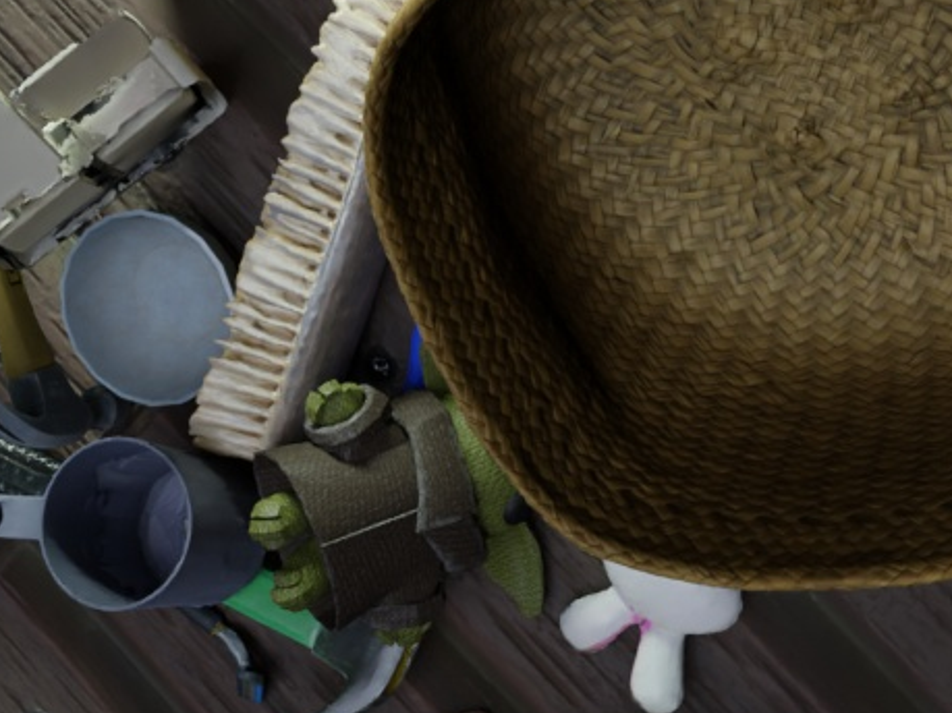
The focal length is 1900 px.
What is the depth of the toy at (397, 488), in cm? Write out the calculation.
Opposite edges: (250, 534), (536, 534)
True size ≈ 13.9 cm
Size in the image = 536 - 250 = 286 px
Distance from the camera = focal length * true size / size in the image = 1900 * 13.9 / 286 = 92.3 cm
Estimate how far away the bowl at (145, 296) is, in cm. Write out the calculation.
Opposite edges: (147, 209), (147, 407)
True size ≈ 10.6 cm
Size in the image = 407 - 209 = 198 px
Distance from the camera = focal length * true size / size in the image = 1900 * 10.6 / 198 = 101.7 cm
